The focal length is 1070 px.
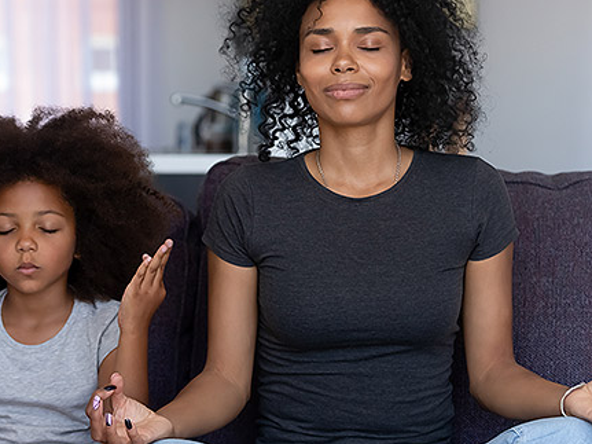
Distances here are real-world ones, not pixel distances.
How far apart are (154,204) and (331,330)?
0.46 metres

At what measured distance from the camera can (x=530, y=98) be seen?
5.30m

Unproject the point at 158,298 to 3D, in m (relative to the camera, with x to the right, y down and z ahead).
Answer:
(-0.21, 0.12, 1.62)

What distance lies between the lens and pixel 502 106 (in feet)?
17.5

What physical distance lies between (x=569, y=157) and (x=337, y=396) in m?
3.97

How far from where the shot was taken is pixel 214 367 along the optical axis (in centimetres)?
164

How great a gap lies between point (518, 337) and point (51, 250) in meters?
0.77

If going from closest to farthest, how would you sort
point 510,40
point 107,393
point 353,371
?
1. point 107,393
2. point 353,371
3. point 510,40

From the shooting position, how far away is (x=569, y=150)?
5.30 metres

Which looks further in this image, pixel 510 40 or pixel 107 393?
pixel 510 40

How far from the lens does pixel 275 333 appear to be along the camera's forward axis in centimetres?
165

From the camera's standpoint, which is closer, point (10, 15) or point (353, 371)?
point (353, 371)

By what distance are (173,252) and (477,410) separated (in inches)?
23.0

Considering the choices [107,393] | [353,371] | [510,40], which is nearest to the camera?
[107,393]

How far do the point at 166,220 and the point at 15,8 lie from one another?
3.97m

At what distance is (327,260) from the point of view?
5.33 ft

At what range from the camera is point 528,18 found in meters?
5.28

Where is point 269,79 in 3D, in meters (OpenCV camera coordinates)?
(-0.04, -0.24, 1.82)

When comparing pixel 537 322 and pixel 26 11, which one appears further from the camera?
pixel 26 11

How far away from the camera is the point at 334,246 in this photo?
1633 millimetres

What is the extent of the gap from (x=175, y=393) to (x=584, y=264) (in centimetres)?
71

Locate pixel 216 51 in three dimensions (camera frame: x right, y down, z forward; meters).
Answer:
(-0.43, -0.92, 5.82)

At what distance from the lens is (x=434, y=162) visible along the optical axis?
173 cm
